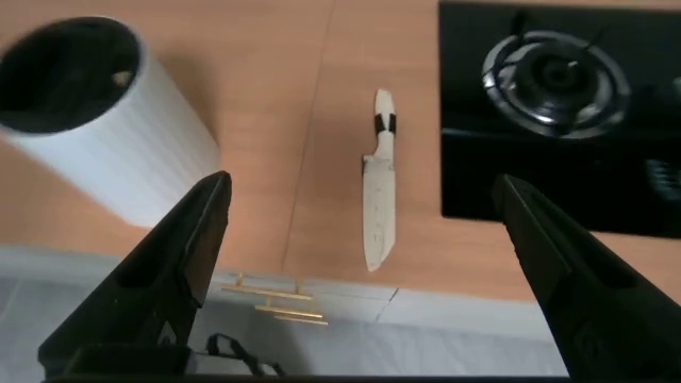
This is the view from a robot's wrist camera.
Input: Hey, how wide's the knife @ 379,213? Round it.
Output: about 4 cm
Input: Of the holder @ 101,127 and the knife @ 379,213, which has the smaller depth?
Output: the holder
